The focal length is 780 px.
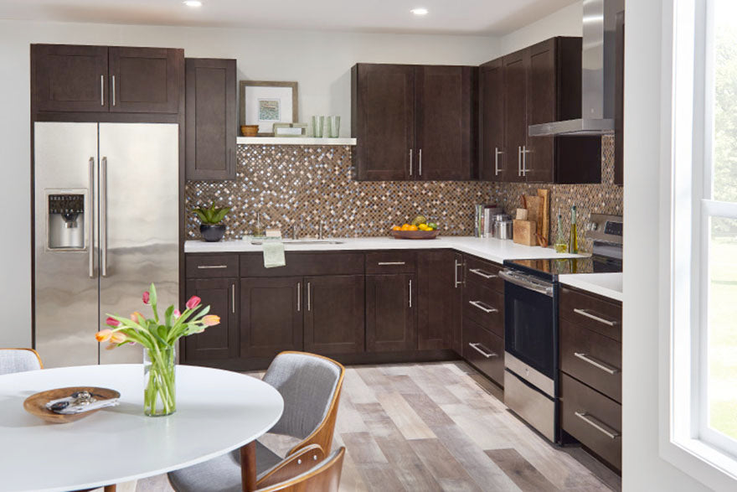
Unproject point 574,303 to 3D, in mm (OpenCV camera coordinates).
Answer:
(980, 275, 3697)

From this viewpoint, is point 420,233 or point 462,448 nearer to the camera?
point 462,448

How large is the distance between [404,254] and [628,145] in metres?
3.20

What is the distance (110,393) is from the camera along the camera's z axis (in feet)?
7.70

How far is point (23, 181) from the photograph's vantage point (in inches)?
226

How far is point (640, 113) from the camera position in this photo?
239cm

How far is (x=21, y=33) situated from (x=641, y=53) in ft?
15.7

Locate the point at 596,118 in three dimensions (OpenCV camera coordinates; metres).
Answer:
(1.21, -0.67, 4.10)

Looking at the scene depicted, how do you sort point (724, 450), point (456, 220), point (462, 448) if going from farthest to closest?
1. point (456, 220)
2. point (462, 448)
3. point (724, 450)

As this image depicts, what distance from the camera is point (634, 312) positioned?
246 cm

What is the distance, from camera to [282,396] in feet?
8.71

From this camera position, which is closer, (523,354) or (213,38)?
(523,354)

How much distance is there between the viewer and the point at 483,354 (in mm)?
5000

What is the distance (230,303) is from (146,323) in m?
3.22

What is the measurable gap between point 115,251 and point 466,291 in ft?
7.87

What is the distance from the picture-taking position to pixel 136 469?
1.78 metres

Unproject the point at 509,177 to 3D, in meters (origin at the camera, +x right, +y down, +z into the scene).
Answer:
(0.98, -0.48, 5.40)

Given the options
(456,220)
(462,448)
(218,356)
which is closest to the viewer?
(462,448)

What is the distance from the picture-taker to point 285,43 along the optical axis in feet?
19.8

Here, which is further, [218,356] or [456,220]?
[456,220]

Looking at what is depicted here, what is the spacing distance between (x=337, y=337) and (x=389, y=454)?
184 centimetres

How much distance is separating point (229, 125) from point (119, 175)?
88 centimetres

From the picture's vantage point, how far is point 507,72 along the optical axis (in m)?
5.41
